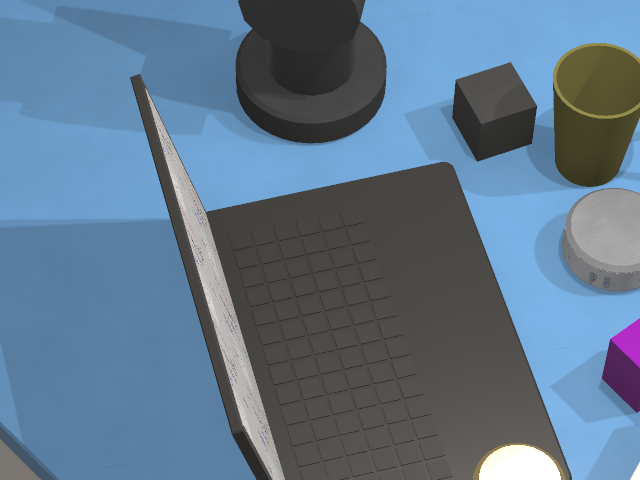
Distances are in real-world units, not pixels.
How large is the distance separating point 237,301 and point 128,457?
0.16 meters

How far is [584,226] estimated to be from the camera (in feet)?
5.93

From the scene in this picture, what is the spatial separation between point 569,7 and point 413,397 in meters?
0.44

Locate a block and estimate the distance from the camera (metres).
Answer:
(494, 111), 1.856 metres

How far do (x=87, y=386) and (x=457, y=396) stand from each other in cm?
29.2

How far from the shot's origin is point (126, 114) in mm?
1916

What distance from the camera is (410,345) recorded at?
5.802 feet

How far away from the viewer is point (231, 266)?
1.81m

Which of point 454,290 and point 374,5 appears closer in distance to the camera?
point 454,290

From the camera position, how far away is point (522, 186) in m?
1.88

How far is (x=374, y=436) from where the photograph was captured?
171.9cm

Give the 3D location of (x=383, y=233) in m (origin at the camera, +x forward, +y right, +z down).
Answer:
(1.831, 0.052, -0.005)

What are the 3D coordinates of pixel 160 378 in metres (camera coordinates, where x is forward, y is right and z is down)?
(1.762, -0.126, 0.110)

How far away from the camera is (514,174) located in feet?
6.18

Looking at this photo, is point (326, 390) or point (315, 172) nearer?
point (326, 390)

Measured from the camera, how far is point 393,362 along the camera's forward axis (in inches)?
69.20

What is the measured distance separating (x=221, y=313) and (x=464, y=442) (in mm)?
222
